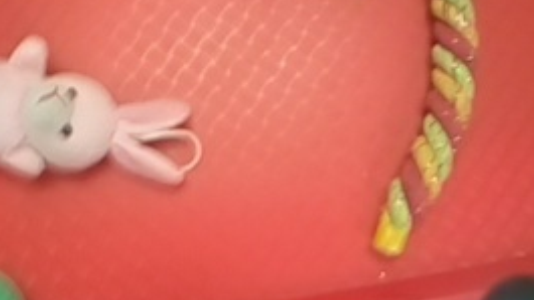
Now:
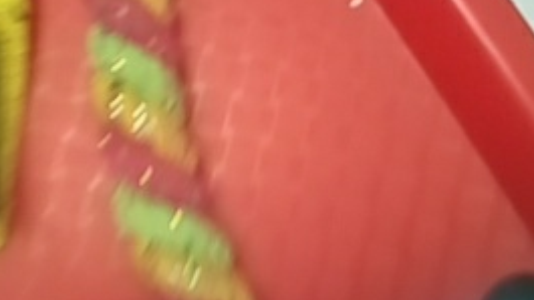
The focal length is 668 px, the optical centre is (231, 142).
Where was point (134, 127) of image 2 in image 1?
out of view
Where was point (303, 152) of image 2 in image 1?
[513, 1]
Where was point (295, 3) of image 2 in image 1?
out of view
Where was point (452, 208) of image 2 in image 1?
out of view
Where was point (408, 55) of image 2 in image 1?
out of view
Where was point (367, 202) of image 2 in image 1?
out of view
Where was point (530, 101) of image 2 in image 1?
out of view
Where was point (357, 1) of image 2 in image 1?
out of view
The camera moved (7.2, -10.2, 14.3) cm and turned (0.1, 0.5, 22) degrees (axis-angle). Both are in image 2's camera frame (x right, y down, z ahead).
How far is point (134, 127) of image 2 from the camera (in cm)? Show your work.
In image 1: out of view, so can't triangulate
Depth by eye: about 12.7 cm
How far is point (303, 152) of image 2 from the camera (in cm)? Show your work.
In image 1: (513, 1)
Lens distortion: small
Corrected for the turn = (513, 1) rotated by (-0.1, -0.5, -22) degrees = (433, -91)
Disparity in y = -91 - 152 = -243 px
Pixels from centre = -91 - 142 = -233 px
Depth = (focal length * move down - pixels from centre * move ahead) / disparity = (668 * (-10.2) - (-233) * 14.3) / (-243) = (-6813.6 - (-3331.9)) / (-243) = -3481.7 / (-243) = 14.3 cm
